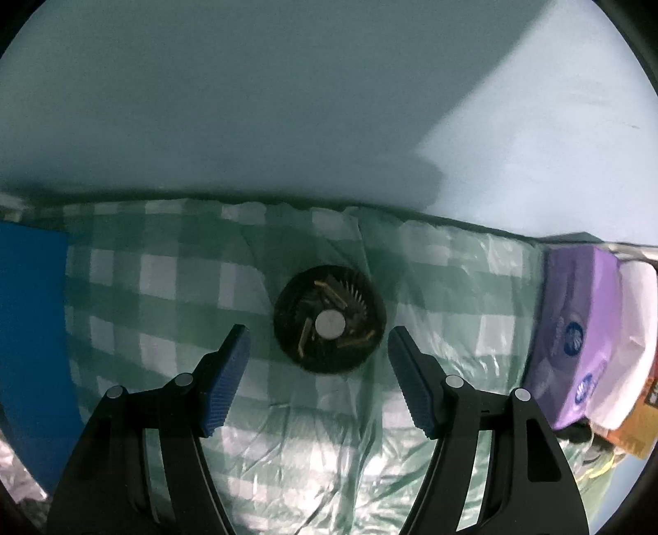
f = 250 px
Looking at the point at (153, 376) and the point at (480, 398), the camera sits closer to the point at (480, 398).
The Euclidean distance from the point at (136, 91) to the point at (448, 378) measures 15.8 centimeters.
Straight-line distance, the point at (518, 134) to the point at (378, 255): 10.3 centimeters.
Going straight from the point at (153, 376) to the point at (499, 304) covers 26.4 centimeters.
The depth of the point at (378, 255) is 14.8 centimeters.
